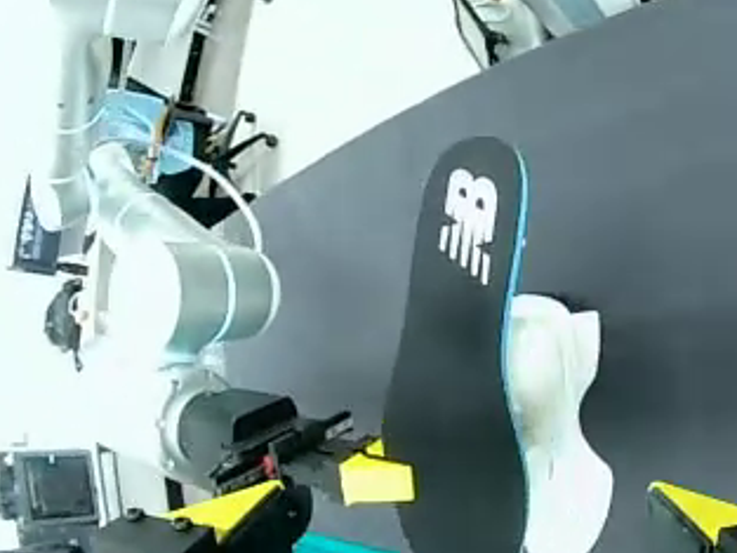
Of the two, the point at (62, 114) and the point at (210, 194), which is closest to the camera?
The point at (62, 114).
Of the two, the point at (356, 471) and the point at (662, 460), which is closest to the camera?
The point at (356, 471).
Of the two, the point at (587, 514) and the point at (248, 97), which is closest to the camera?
The point at (587, 514).
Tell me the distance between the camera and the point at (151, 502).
Approx. 276.5 cm.
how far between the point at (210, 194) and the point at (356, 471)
Approx. 264.9 cm.
